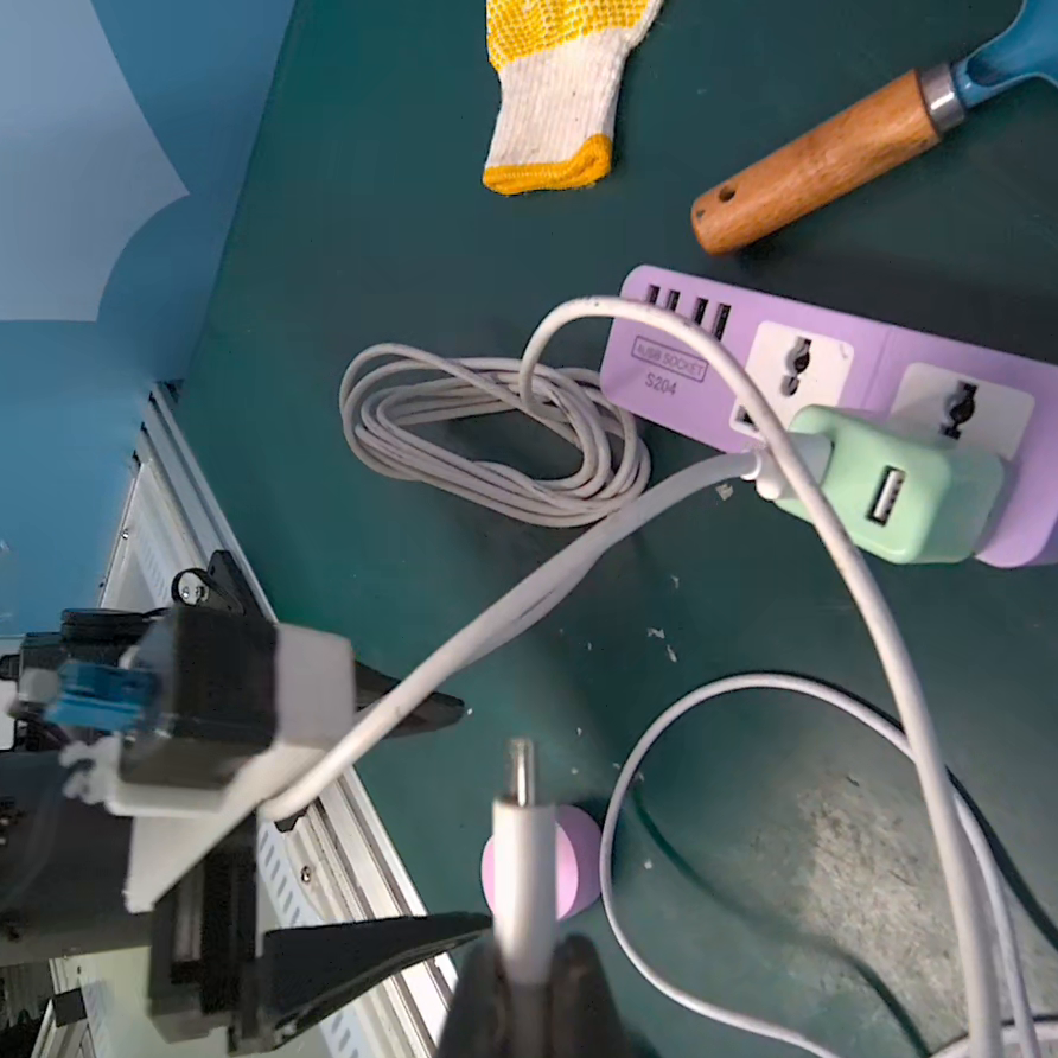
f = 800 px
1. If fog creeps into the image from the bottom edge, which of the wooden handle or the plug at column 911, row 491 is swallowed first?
the plug
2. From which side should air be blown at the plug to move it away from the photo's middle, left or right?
left
